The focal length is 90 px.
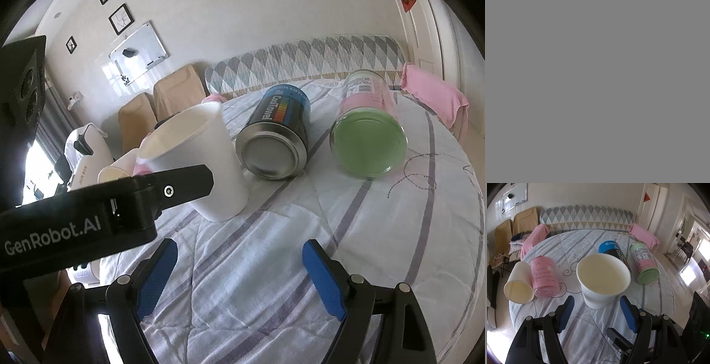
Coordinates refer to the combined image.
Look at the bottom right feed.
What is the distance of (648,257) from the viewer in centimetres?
18.4

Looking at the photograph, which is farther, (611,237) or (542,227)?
(542,227)

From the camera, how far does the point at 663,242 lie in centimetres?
172.2

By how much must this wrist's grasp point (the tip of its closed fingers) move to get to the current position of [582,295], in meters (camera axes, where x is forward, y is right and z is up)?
(0.041, -0.028, -0.009)

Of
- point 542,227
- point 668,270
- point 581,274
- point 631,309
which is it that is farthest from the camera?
point 668,270

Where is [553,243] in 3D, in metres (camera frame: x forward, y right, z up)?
(0.283, -0.164, 0.118)

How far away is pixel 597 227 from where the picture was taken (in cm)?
115.4

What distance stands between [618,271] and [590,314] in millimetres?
95

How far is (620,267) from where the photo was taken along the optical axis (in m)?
0.118

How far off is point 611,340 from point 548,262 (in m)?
0.186

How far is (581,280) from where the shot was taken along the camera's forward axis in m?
0.096

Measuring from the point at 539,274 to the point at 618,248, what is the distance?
18.2 centimetres

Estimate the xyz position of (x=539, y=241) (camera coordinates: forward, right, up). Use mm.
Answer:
(722, -607, 351)

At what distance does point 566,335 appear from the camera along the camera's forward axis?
0.115 meters

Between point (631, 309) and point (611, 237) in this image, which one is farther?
point (611, 237)

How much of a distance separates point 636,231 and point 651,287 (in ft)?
4.439

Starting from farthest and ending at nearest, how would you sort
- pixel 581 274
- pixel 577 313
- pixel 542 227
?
pixel 542 227
pixel 577 313
pixel 581 274

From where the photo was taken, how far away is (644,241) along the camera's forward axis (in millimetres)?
1085

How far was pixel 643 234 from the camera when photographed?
1.073 meters

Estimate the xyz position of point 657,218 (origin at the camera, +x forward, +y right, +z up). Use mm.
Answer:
(1516, 1652, 1522)

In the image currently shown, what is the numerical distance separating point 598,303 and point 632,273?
15.3 cm

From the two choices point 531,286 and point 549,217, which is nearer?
point 531,286

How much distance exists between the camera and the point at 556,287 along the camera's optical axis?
14.2 centimetres

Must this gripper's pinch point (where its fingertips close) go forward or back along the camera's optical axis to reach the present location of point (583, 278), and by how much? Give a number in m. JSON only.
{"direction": "back", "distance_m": 0.030}

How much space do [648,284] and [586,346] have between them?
0.703 feet

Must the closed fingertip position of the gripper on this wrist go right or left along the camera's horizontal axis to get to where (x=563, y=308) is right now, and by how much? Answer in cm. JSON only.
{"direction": "left", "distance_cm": 3.4}

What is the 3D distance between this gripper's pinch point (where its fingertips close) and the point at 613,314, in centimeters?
5.9
